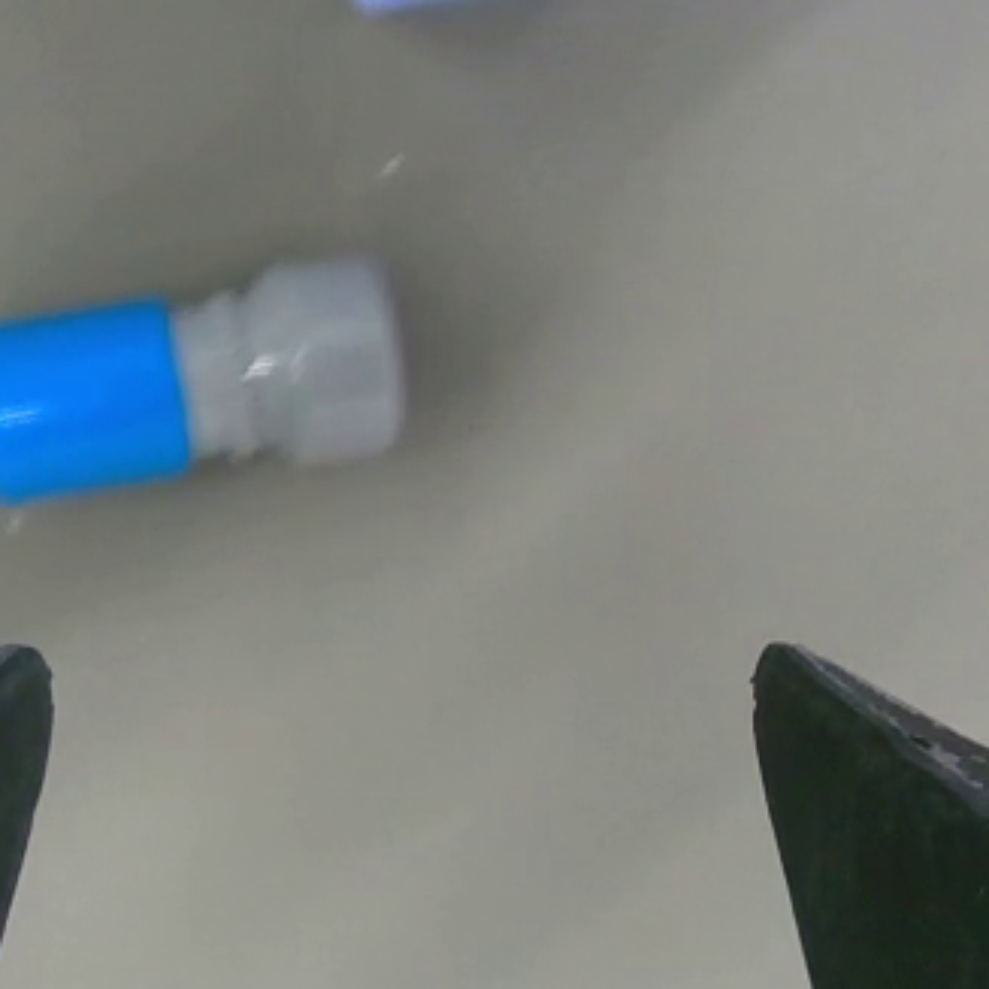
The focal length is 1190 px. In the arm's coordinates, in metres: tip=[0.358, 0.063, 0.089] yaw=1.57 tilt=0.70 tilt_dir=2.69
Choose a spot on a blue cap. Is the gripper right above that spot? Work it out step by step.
Blue cap: pixel (77, 403)
Spot straight below the gripper: (263, 530)
Offset right in the picture ≈ -0.033 m
Offset up in the picture ≈ 0.029 m
Picture right, in the arm's axes = (cos(yaw), sin(yaw)) = (cos(1.57), sin(1.57)) = (0.001, 1.000)
Picture up, in the arm's axes = (-sin(yaw), cos(yaw)) = (-1.000, 0.001)
Move = offset right · picture right + offset up · picture up = -0.033 · (0.001, 1.000) + 0.029 · (-1.000, 0.001) = (-0.029, -0.033) m
Goal = tip + move = (0.358, 0.063) + (-0.029, -0.033) = (0.329, 0.030) m
Length of the move = √((-0.029)² + (-0.033)²) = 0.044 m
Lined up (within 0.02 m)? 0.044 ≥ 0.02, so no
